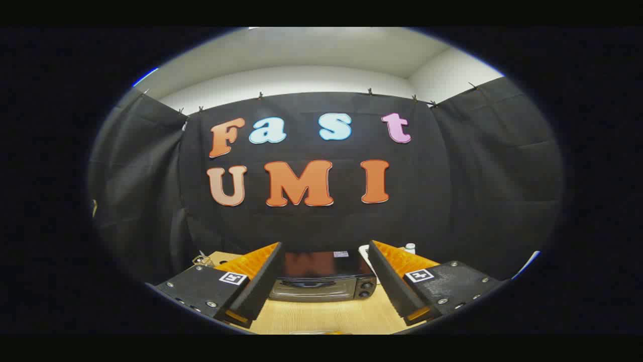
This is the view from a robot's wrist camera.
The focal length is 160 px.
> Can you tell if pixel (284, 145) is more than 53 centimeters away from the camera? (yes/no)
yes
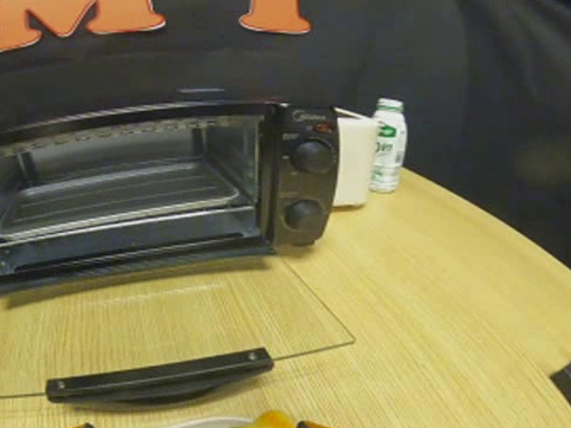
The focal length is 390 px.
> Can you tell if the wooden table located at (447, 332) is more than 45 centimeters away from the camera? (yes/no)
no
